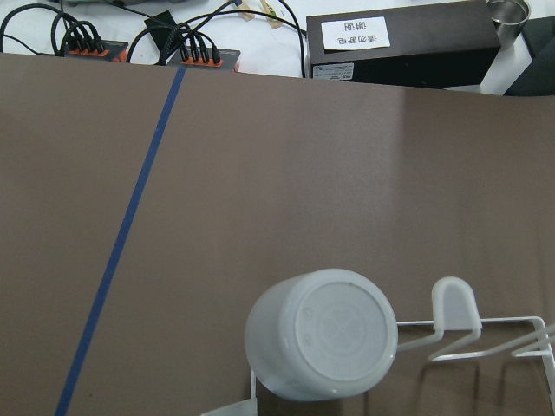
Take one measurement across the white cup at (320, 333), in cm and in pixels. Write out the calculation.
True size ≈ 5.6 cm
Endpoints: (311, 273), (330, 399)
Size in pixels = sqrt((330 - 311)^2 + (399 - 273)^2) = 127 px
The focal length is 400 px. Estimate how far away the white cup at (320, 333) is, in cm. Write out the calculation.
Distance from the camera = focal length * true size / size in pixels = 400 * 5.6 / 127 = 17.6 cm
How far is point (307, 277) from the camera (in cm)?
19.1
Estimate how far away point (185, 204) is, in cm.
39.1
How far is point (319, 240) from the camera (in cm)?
36.5
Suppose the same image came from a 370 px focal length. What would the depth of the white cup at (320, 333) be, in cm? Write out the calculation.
Distance from the camera = focal length * true size / size in pixels = 370 * 5.6 / 127 = 16.3 cm
